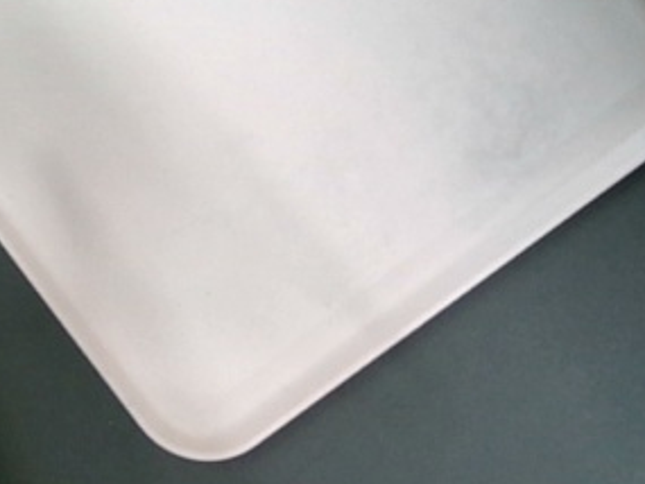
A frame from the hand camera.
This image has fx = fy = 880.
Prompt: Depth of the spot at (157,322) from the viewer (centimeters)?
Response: Looks like 36.9 cm.

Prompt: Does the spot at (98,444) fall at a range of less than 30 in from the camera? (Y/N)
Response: Y.

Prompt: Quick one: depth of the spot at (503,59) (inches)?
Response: The camera is 14.1 in from the spot at (503,59).

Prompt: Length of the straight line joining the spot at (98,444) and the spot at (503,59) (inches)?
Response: Looks like 9.3 in.

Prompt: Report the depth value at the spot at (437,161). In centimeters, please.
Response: That's 36.1 cm.

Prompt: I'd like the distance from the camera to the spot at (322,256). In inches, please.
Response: Depth: 14.4 in.

